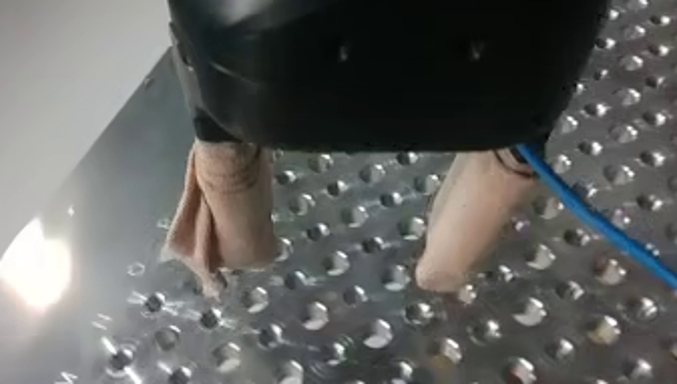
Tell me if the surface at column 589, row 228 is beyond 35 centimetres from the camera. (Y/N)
N
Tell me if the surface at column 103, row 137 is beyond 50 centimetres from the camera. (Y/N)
N
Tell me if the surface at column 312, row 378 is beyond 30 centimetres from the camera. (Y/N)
N
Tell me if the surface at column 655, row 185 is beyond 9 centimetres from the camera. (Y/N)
Y
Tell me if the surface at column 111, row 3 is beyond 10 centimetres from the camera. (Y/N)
Y
